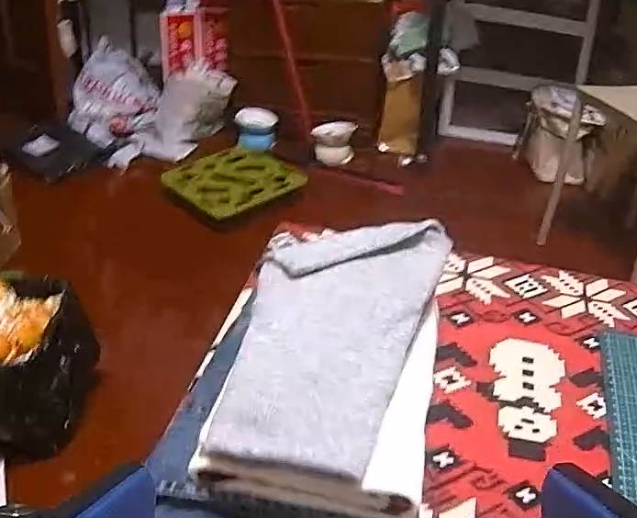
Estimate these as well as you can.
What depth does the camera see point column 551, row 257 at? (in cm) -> 163.5 centimeters
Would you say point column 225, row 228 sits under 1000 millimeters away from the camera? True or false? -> false
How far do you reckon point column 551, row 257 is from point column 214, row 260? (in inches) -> 32.3 inches
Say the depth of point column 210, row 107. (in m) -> 2.075 meters
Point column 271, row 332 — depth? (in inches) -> 17.7 inches
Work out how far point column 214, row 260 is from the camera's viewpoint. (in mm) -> 1576 millimeters
